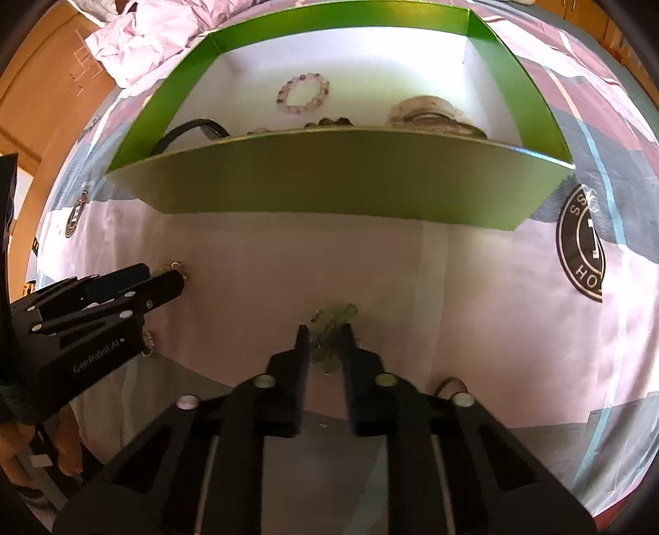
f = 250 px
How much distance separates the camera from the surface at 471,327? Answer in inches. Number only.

4.7

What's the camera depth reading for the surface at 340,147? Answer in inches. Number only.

3.6

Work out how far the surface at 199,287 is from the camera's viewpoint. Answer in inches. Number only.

6.3

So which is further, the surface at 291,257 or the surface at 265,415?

surface at 291,257

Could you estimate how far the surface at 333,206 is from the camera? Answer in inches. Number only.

5.7

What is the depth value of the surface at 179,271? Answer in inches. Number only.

6.6

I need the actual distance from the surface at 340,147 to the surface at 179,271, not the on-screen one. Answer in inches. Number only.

5.8

